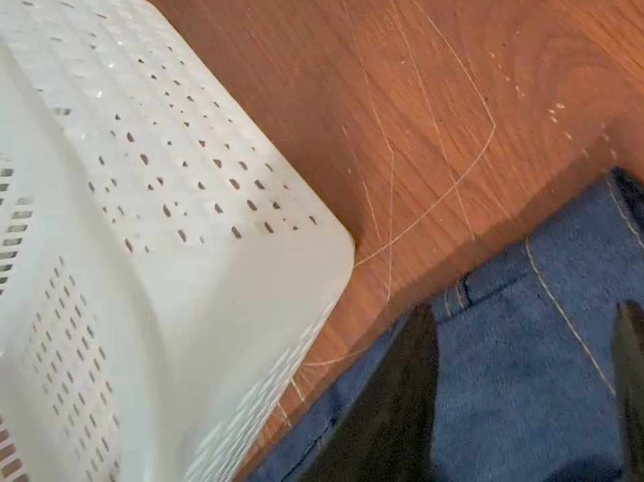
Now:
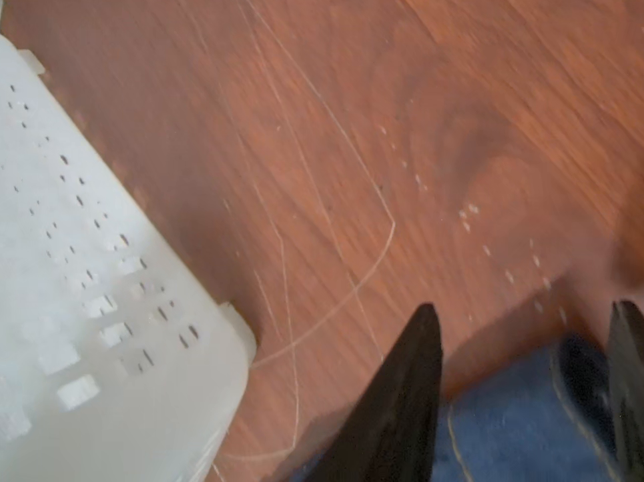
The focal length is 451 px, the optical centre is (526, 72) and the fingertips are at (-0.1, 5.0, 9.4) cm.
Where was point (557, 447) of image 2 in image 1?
[611, 246]
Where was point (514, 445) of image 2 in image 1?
[579, 251]
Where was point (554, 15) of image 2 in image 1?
out of view
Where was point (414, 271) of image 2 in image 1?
[508, 161]
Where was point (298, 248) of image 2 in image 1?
[408, 157]
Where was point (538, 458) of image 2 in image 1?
[596, 260]
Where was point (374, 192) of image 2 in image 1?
[480, 103]
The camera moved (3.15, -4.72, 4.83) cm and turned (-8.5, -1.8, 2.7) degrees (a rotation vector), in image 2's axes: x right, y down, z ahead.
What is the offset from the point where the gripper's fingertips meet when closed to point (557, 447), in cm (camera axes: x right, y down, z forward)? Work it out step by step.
Same point in image 1: (611, 246)
Lens distortion: small
Corrected for the turn = (611, 246) rotated by (8.5, 1.8, -2.7) degrees = (628, 169)
Shift in y = 169 − 447 = -278 px
Pixels from centre = 169 − 72 = 97 px
Depth = (focal length × move down − pixels from centre × move ahead) ÷ shift = (451 × (-4.72) − 97 × 4.83) ÷ (-278) = (-2128.72 − 468.51) ÷ (-278) = -2597.23 ÷ (-278) = 9.3 cm
Right of the camera ≈ 0.7 cm
Down from the camera ≈ 7.3 cm
Offset = (right, down, depth) − fingertips = (0.7, 7.3, 9.3) − (-0.1, 5.0, 9.4) = (0.8, 2.3, -0.1) cm
Would closing now pinch that exact spot? no
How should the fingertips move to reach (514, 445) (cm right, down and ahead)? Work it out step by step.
Same point in image 1: (579, 251)
Lens distortion: small
Corrected for the turn = (579, 251) rotated by (8.5, 1.8, -2.7) degrees = (597, 175)
Shift in y = 175 − 445 = -270 px
Pixels from centre = 175 − 72 = 103 px
Depth = (focal length × move down − pixels from centre × move ahead) ÷ shift = (451 × (-4.72) − 103 × 4.83) ÷ (-270) = (-2128.72 − 497.49) ÷ (-270) = -2626.21 ÷ (-270) = 9.7 cm
Right of the camera ≈ -0.2 cm
Down from the camera ≈ 7.6 cm
Offset = (right, down, depth) − fingertips = (-0.2, 7.6, 9.7) − (-0.1, 5.0, 9.4) = (-0.1, 2.6, 0.3) cm
Would closing now pinch that exact spot? no
